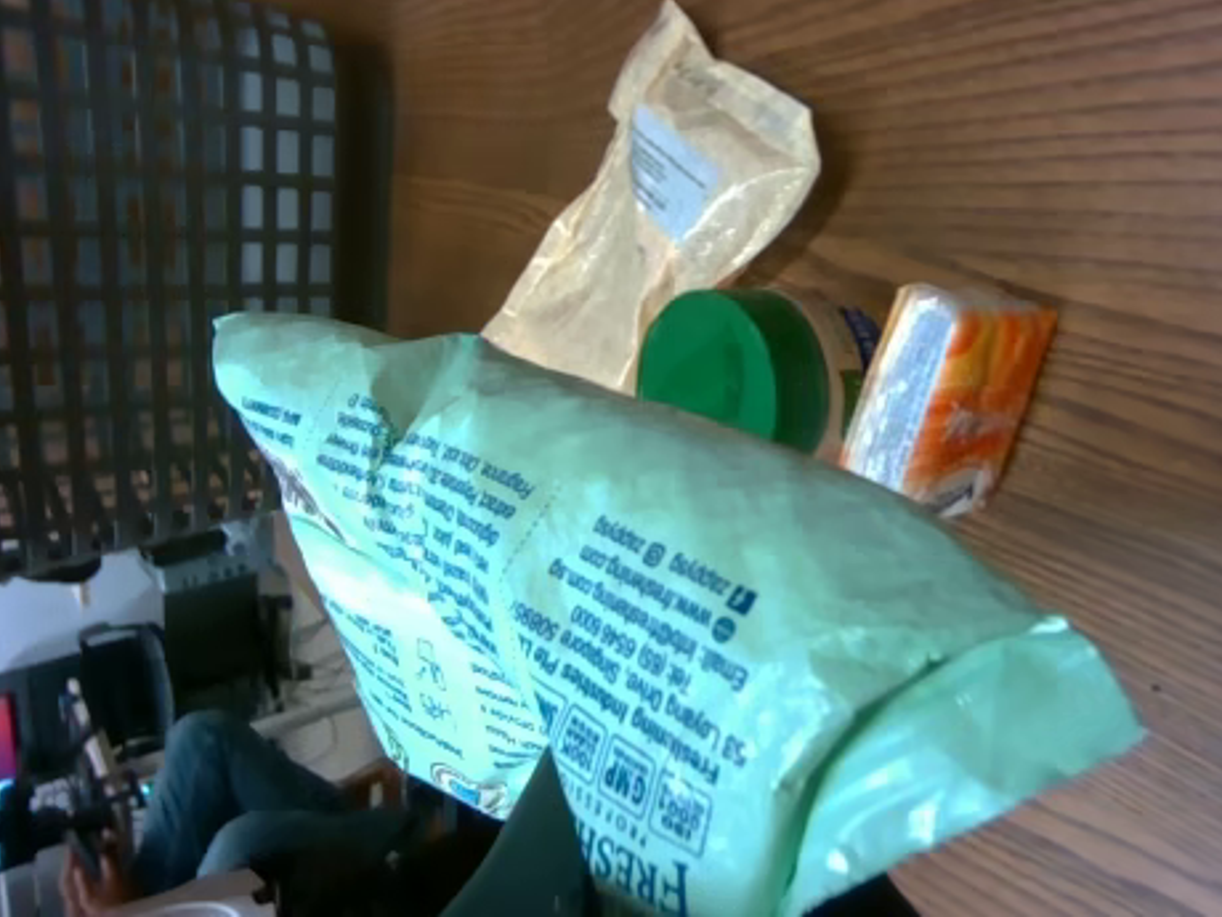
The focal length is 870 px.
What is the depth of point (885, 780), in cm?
6.1
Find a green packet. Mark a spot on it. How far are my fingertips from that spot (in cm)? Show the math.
Where the fingertips would meet: pixel (707, 750), depth ≈ 9.5 cm
Green packet: pixel (638, 596), depth ≈ 7.1 cm
Forward = object depth - fingertip depth = 7.1 - 9.5 = -2.4 cm
Right of the fingertips ≈ -0.6 cm
Down from the fingertips ≈ -2.1 cm
Total distance = √(forward² + right² + down²) = √((-2.4)² + (-0.6)² + (-2.1)²) = 3.2 cm
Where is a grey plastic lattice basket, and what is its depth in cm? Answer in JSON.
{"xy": [128, 123], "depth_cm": 49.3}
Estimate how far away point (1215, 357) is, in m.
0.239
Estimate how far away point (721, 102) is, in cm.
34.3
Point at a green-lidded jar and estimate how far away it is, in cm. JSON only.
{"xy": [755, 354], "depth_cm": 25.4}
